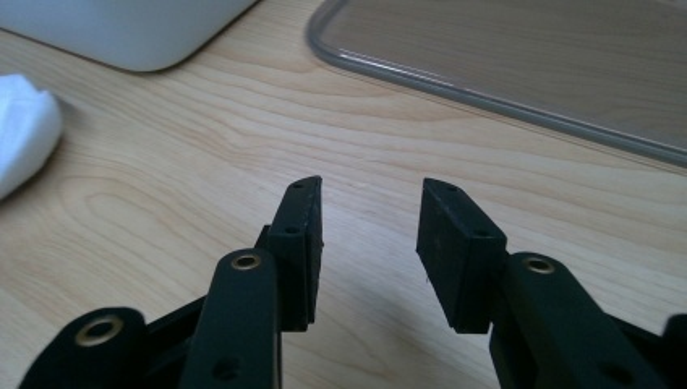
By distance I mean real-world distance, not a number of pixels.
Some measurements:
How far is point column 94, row 54 from point column 298, row 209? No need to be exact.
Answer: 21 cm
Tell me if point column 94, row 54 is nearer to the camera than 10 cm. Write 1 for yes and 0 for no.
Answer: 0
What depth would a depth sensor at the camera report for point column 279, row 247? No need to be exact.
Answer: 7 cm
depth of point column 493, row 25
No need to be exact.
Answer: 21 cm
